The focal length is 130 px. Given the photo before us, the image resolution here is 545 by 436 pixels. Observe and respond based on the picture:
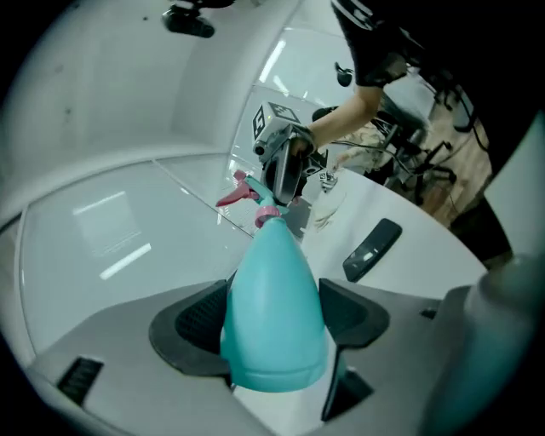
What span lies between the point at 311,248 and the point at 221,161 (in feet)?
5.175

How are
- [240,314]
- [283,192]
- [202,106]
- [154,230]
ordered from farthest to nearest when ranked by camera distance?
[202,106] > [154,230] > [283,192] > [240,314]

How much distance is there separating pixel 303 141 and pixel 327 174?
1.007m

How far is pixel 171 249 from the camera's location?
0.516 metres

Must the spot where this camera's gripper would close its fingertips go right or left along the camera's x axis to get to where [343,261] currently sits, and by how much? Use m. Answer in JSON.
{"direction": "right", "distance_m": 0.186}

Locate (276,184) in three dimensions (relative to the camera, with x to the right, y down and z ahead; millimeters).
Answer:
(6, -46, 174)

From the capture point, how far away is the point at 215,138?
1.824 m

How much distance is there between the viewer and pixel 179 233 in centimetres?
59.7

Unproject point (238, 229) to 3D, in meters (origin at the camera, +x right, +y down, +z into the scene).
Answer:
(-0.213, 0.079, 0.805)

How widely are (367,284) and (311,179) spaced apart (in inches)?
62.19

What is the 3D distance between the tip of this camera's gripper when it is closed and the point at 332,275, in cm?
28.5

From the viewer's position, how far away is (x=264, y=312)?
0.060 meters

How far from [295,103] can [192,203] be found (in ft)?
5.587

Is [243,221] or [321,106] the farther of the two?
[321,106]

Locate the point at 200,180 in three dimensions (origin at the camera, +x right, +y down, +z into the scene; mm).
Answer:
(-654, -339, 1063)

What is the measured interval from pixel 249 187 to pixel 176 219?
2.329 feet

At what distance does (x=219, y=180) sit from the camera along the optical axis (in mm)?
1190

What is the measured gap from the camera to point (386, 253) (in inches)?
7.54

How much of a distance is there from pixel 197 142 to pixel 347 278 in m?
2.445

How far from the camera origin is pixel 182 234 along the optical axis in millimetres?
603

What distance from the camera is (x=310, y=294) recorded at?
0.073m

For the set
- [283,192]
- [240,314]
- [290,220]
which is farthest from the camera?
[290,220]

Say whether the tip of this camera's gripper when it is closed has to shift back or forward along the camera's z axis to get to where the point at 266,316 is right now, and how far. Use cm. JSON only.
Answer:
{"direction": "back", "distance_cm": 5.1}

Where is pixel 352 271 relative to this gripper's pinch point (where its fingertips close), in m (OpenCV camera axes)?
(0.166, 0.064, 0.131)

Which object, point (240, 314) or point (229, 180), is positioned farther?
point (229, 180)

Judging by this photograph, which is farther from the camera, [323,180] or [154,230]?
[323,180]

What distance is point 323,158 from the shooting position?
24.5cm
